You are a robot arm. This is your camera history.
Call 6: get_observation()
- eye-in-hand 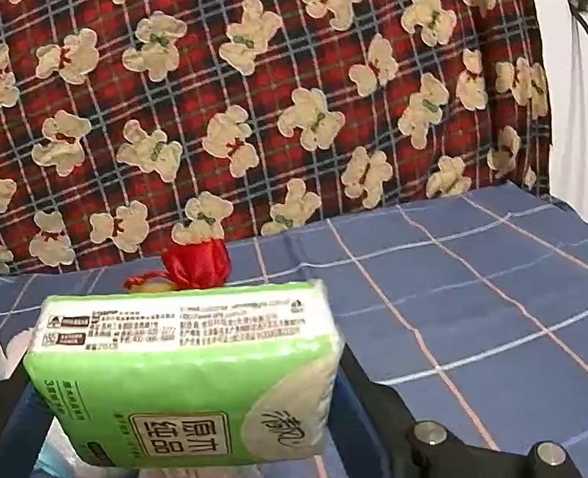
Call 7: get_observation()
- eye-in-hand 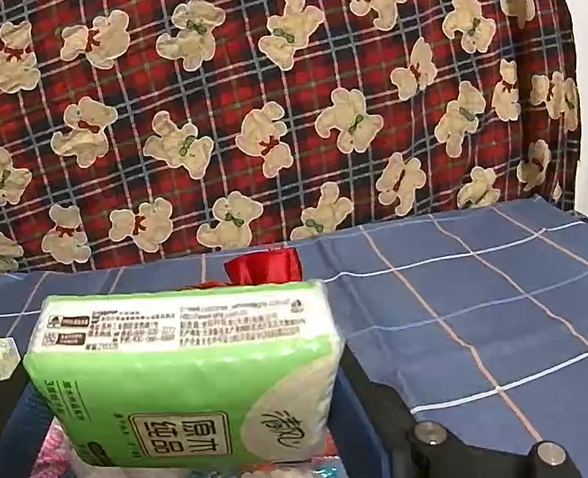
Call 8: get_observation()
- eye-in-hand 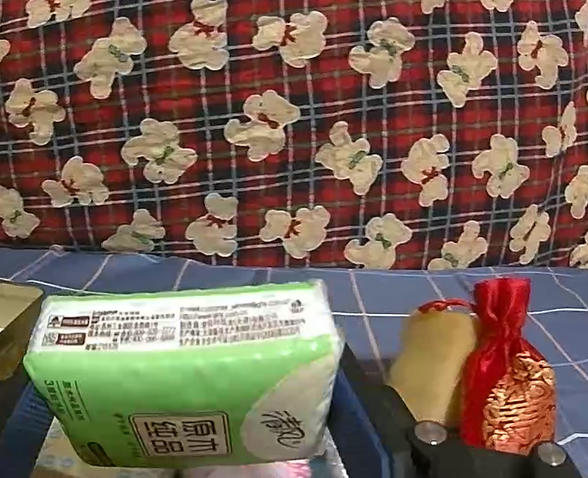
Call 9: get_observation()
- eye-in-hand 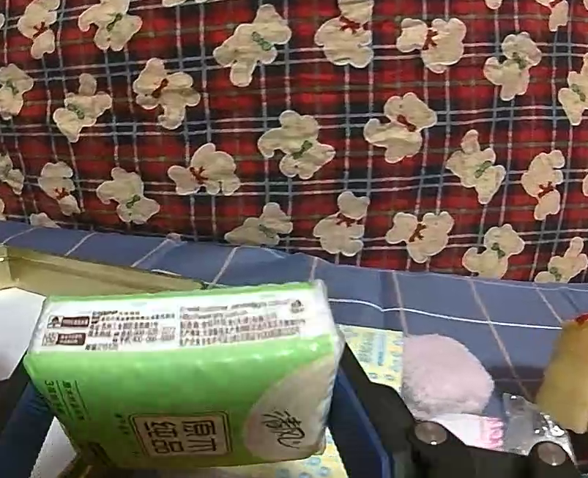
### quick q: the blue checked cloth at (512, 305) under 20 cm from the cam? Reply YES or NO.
NO

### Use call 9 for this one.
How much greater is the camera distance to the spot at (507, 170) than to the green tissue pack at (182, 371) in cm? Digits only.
37.2

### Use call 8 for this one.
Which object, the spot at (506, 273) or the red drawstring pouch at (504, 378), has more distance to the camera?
spot at (506, 273)

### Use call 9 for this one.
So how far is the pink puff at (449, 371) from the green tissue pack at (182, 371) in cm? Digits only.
21.7

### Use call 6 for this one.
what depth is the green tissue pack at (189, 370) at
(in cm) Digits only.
8.6

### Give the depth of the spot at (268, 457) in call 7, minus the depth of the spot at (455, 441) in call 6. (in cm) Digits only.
2.9

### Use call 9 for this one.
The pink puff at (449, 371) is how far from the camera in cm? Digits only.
25.8

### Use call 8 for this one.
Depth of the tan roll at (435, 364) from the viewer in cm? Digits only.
23.5

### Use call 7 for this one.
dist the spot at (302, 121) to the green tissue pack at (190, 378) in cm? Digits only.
41.2

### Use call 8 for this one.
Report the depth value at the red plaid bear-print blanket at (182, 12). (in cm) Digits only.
38.9

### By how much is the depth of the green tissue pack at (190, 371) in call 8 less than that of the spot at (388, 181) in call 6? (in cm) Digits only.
45.8

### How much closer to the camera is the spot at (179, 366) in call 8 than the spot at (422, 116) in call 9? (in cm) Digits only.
35.1

